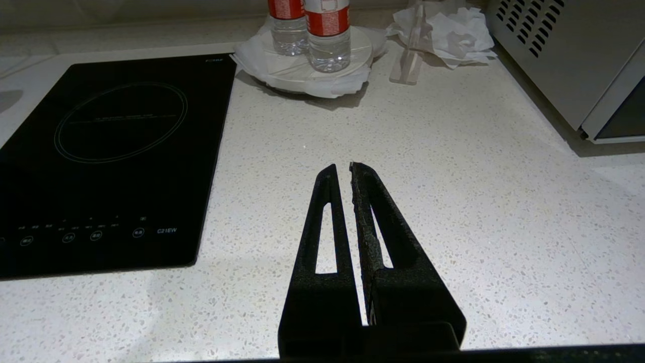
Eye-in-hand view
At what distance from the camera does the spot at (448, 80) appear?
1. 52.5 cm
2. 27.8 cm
1
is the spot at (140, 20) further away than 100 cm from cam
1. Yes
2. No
2
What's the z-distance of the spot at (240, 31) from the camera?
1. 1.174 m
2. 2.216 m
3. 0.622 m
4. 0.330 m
3
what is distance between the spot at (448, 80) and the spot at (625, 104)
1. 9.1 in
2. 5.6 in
1
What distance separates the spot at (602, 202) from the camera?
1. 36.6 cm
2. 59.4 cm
1
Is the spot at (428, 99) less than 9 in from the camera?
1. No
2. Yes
1
